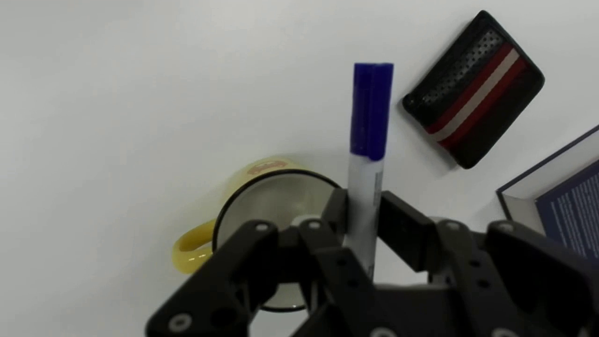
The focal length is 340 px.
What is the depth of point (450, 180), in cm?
32.9
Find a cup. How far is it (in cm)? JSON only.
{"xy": [277, 192], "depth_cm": 25.9}
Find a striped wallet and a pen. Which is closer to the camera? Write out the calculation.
Striped wallet: at (481, 84), depth ≈ 28.8 cm
Pen: at (373, 74), depth ≈ 12.7 cm
Comparison: 12.7 < 28.8
Closer: pen
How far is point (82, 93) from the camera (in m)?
0.252
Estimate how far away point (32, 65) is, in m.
0.242
